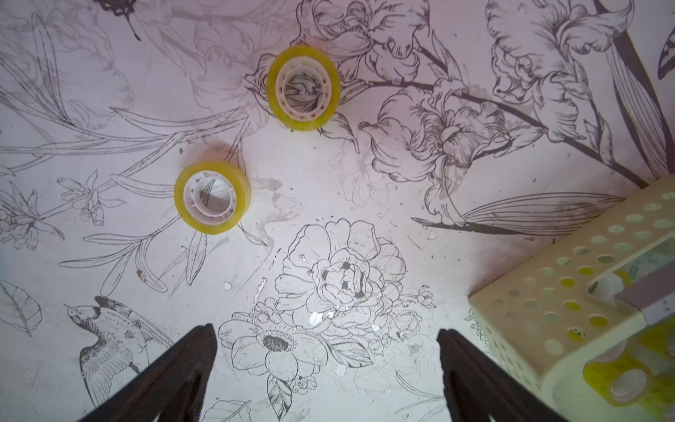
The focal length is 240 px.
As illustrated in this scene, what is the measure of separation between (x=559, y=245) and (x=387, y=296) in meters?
0.15

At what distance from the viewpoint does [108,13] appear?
150 mm

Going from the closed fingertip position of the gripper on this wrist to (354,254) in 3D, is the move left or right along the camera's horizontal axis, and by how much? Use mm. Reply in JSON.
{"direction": "right", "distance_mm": 21}

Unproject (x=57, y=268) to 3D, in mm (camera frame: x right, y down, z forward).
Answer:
(-211, 44, 184)

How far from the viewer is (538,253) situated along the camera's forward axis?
0.20 metres

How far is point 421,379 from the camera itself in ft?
0.75

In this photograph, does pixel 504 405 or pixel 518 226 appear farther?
pixel 518 226

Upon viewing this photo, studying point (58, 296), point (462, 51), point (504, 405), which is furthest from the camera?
point (58, 296)

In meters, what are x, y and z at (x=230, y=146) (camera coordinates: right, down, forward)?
(-0.072, -0.042, 0.173)

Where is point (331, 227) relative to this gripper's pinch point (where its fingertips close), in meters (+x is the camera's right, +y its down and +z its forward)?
(0.002, -0.035, 0.095)

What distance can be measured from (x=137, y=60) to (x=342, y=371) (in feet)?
0.92

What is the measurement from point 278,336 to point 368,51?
225mm

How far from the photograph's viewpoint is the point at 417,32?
16.3 cm

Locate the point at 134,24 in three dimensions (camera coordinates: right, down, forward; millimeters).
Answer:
(-125, -111, 152)

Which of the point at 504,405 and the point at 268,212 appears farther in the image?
the point at 268,212

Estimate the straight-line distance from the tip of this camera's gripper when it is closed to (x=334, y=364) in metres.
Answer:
0.15

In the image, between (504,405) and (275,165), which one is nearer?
(504,405)

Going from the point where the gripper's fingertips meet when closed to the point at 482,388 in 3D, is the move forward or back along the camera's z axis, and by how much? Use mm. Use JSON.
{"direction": "back", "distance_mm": 21}

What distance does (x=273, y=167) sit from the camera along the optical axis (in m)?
0.18

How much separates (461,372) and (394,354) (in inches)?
6.05

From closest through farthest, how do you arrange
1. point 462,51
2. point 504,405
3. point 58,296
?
point 504,405, point 462,51, point 58,296

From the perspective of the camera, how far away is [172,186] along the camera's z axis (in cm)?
17.6

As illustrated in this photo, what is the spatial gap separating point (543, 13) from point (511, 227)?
14.6 cm

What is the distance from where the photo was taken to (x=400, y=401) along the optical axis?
232 mm

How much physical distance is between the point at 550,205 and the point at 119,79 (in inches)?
13.26

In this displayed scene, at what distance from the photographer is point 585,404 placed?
0.24 metres

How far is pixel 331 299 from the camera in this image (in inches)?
8.03
